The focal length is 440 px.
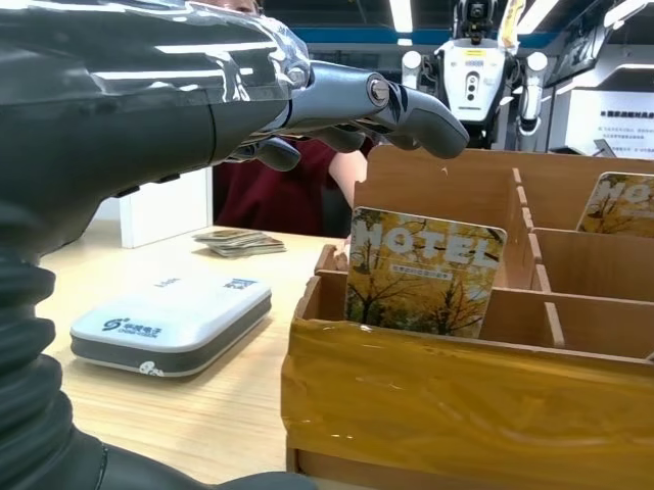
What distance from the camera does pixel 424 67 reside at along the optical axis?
6.760 feet

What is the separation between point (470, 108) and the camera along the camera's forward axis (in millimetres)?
1949

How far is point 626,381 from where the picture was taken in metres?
0.141

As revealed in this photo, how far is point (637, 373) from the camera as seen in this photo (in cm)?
14.1

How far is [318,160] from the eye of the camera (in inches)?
34.75

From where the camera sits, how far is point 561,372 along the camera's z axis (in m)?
0.146

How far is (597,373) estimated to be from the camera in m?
0.143

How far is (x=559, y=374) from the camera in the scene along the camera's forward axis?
146 millimetres

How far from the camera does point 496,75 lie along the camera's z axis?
190.4 cm
